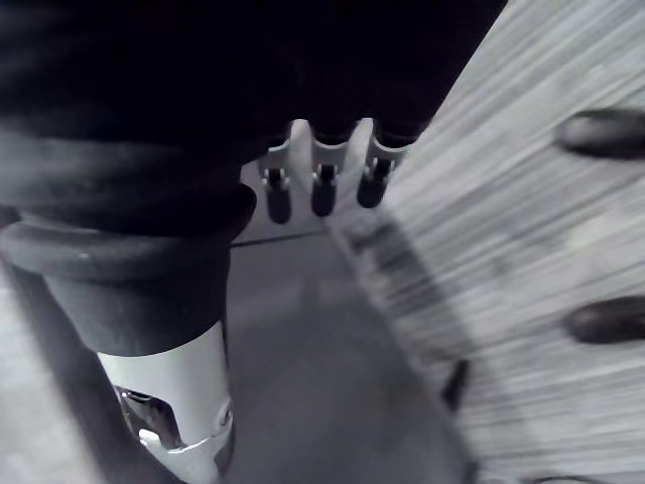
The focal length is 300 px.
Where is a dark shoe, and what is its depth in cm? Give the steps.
Pixel: (608, 322)
Edge pixels: (602, 300), (607, 343)
Size in the image = √((607 − 602)² + (343 − 300)²) = 43 px
True size ≈ 6.5 cm
Depth = focal length × true size / size in the image = 300 × 6.5 / 43 = 45.3 cm
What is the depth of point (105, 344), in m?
0.063
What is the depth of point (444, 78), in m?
0.081
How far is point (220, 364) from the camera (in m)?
0.081
